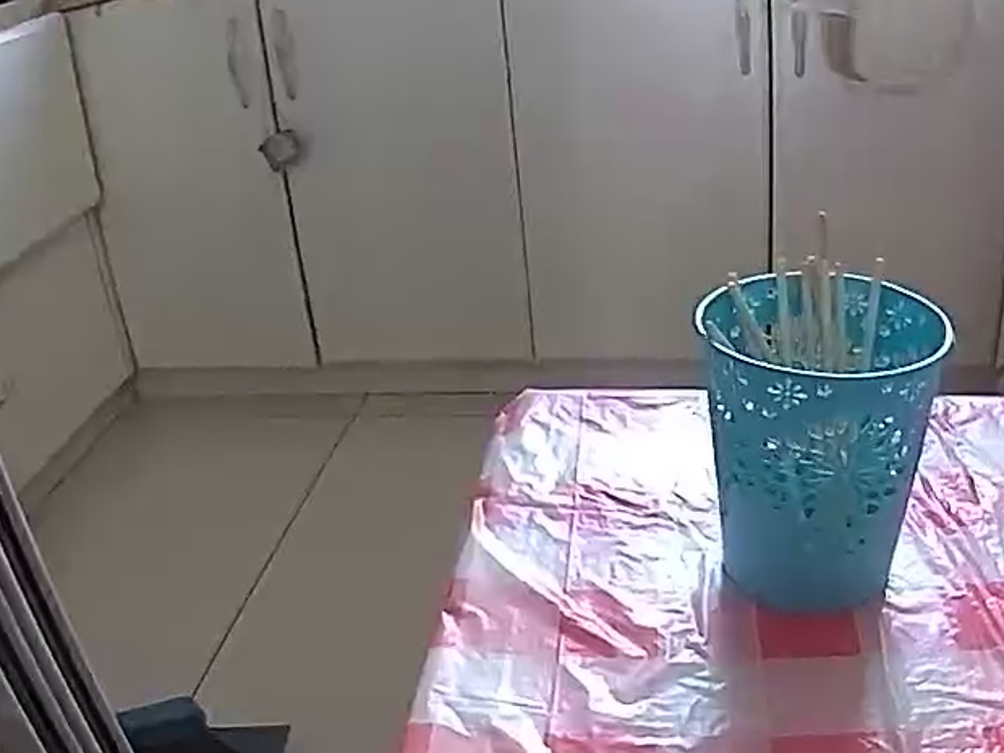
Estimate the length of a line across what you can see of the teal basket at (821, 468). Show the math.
Real size ≈ 10.9 cm
Edge pixels: (714, 449), (921, 447)
Size in pixels = √((921 − 714)² + (449 − 447)²) = 207 px
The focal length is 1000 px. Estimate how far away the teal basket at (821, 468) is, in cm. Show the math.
Depth = focal length × real size ÷ size in pixels = 1000 × 10.9 ÷ 207 = 52.7 cm
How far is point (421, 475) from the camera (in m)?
1.484
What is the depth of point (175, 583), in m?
1.316
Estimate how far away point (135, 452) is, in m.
1.605
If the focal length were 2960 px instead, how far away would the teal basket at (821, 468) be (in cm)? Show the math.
Depth = focal length × real size ÷ size in pixels = 2960 × 10.9 ÷ 207 = 155.9 cm
